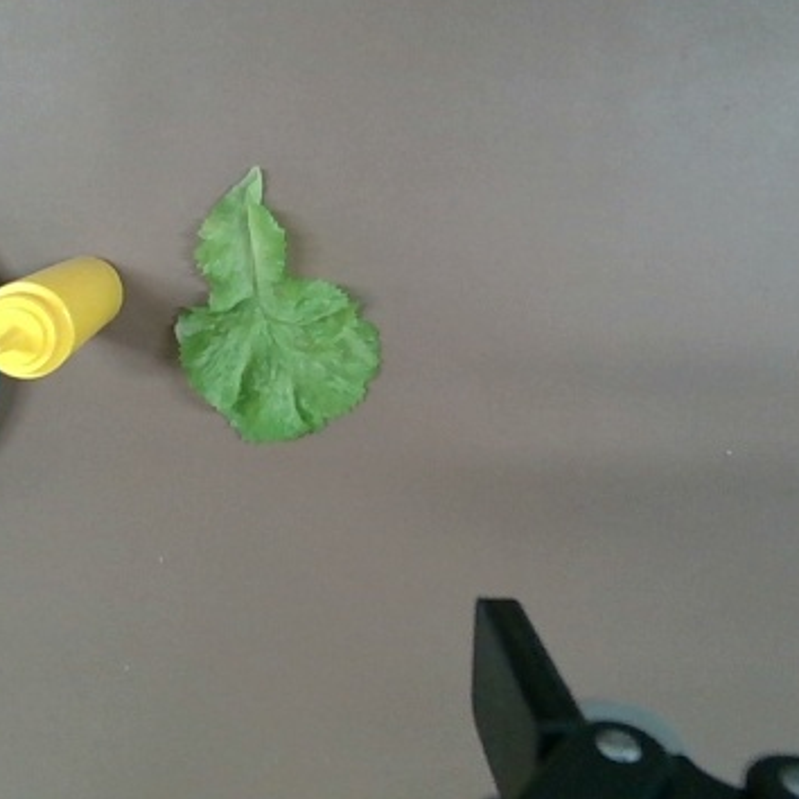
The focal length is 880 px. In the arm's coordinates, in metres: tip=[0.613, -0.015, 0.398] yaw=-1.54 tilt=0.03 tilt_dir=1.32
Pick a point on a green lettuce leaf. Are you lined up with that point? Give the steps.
Green lettuce leaf: at (276, 332)
Going straight down, the gripper lands at: (278, 328)
Error right in the image ≈ -0.001 m
Error up in the image ≈ -0.003 m
Image right, in the arm's axes = (cos(yaw), sin(yaw)) = (cos(-1.54), sin(-1.54)) = (0.031, -1.000)
Image up, in the arm's axes = (-sin(yaw), cos(yaw)) = (1.000, 0.031)
Move = error right × image right + error up × image up = -0.001 × (0.031, -1.000) + (-0.003) × (1.000, 0.031) = (-0.003, 0.001) m
Goal = tip + move = (0.613, -0.015) + (-0.003, 0.001) = (0.610, -0.014) m
Distance to move = √((-0.003)² + 0.001²) = 0.003 m
Lined up (within 0.02 m)? 0.003 < 0.02, so yes
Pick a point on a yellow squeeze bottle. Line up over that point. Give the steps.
Yellow squeeze bottle: at (48, 319)
Going straight down, the gripper lands at: (278, 328)
Error right in the image ≈ -0.104 m
Error up in the image ≈ 0.025 m
Image right, in the arm's axes = (cos(yaw), sin(yaw)) = (cos(-1.54), sin(-1.54)) = (0.031, -1.000)
Image up, in the arm's axes = (-sin(yaw), cos(yaw)) = (1.000, 0.031)
Move = error right × image right + error up × image up = -0.104 × (0.031, -1.000) + 0.025 × (1.000, 0.031) = (0.022, 0.105) m
Goal = tip + move = (0.613, -0.015) + (0.022, 0.105) = (0.635, 0.090) m
Distance to move = √(0.022² + 0.105²) = 0.107 m
Lined up already (within 0.02 m)? 0.107 ≥ 0.02, so no
